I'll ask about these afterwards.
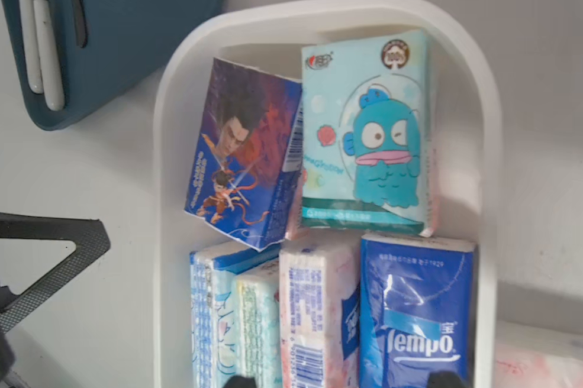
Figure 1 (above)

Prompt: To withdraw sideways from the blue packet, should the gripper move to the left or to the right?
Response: Left

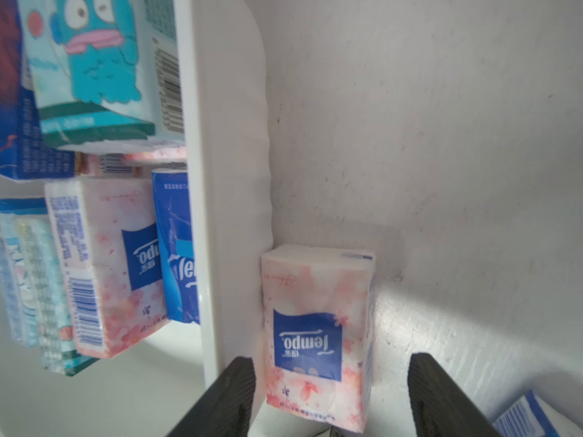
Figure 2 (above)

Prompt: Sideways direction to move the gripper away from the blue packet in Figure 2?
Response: Right

